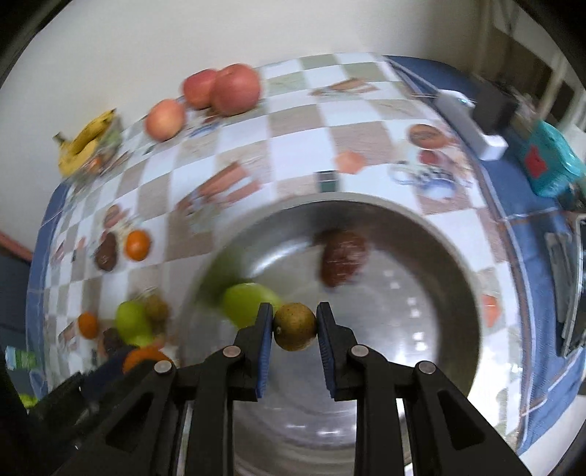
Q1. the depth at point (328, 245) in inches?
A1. 6.4 inches

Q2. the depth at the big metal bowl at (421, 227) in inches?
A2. 5.8 inches

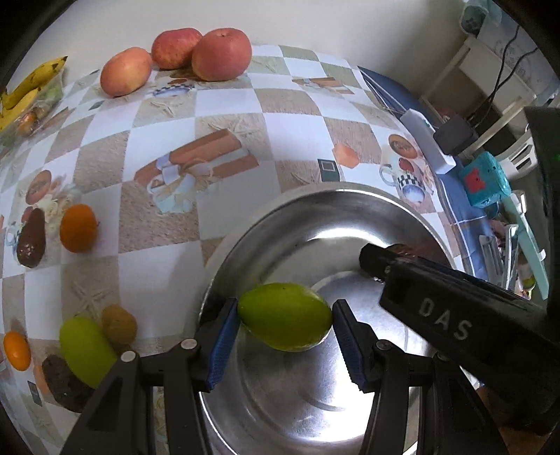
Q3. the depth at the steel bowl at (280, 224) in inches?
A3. 5.4 inches

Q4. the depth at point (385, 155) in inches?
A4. 8.4 inches

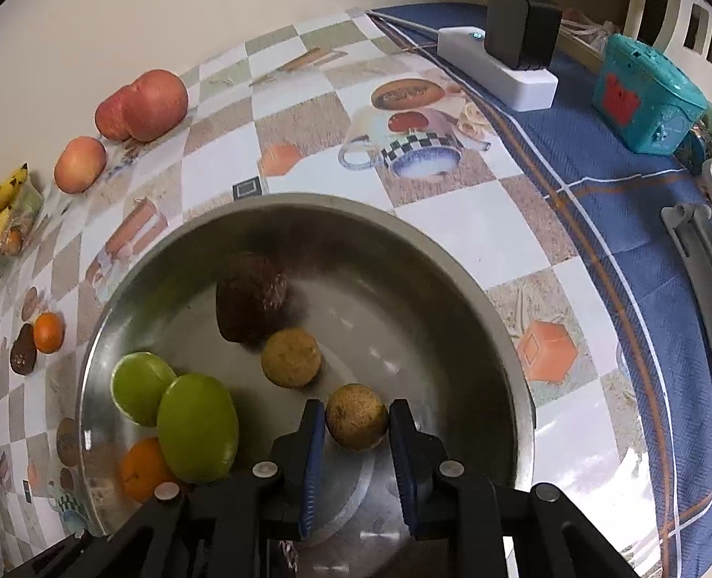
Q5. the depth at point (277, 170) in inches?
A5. 7.8 inches

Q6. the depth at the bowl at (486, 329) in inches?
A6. 4.3 inches

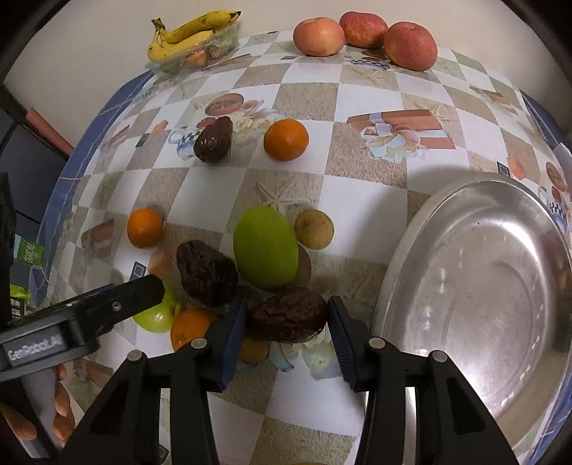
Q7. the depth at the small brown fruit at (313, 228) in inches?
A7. 5.2 inches

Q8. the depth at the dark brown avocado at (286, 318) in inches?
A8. 4.1 inches

